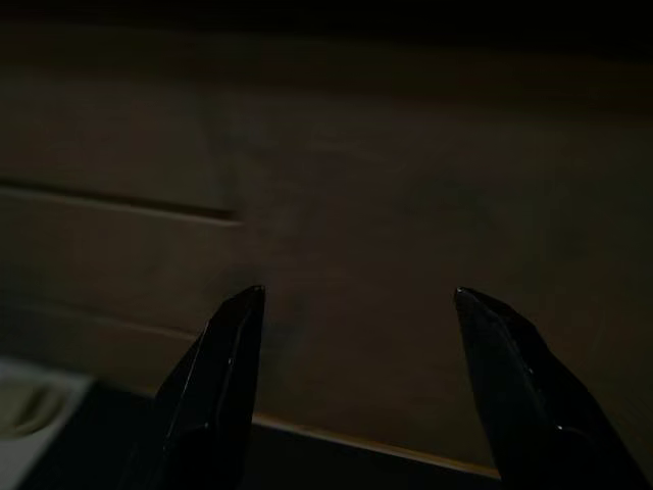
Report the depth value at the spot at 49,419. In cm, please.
~81.4 cm
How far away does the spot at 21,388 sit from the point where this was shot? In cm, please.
~83.8 cm
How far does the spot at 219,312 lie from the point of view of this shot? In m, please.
~0.091 m
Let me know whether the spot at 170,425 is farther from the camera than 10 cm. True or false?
false
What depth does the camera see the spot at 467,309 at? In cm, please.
~10.3 cm
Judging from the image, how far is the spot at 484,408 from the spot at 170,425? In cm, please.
~6.6 cm
